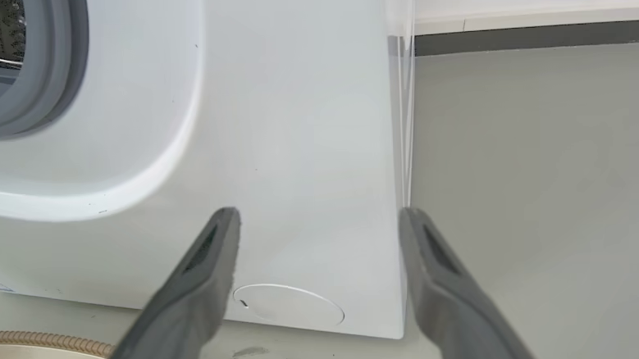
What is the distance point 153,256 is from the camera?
1.201 feet

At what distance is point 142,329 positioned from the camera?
0.234 ft

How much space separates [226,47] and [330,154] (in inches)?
3.12

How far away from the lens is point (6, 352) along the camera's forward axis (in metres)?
0.382

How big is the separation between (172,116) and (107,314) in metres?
0.412

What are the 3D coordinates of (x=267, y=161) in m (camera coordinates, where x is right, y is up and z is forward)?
(-0.031, 0.011, 0.240)

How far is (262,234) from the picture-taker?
30.3cm

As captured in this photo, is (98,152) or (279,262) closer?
(98,152)

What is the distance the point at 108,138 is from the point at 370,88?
19.6 cm

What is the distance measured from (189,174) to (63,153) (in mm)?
121

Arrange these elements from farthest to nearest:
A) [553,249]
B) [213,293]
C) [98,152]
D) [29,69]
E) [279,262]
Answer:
[553,249] > [279,262] > [98,152] > [29,69] > [213,293]

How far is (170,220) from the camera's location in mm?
310

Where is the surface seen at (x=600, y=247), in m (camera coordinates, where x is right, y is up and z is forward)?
(0.341, -0.083, 0.488)

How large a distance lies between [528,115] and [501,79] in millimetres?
104

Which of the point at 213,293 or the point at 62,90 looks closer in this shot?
the point at 213,293

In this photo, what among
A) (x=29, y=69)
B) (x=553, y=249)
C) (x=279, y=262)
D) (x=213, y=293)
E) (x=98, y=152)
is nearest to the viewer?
(x=213, y=293)

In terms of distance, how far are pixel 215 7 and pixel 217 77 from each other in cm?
3.6

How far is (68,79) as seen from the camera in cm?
24.4

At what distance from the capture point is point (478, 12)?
0.749 m

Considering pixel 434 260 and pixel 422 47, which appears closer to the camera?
pixel 434 260

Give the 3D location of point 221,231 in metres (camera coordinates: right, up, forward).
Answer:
(-0.024, -0.012, 0.097)

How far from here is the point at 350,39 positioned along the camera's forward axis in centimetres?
17.3

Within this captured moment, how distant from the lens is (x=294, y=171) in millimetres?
243
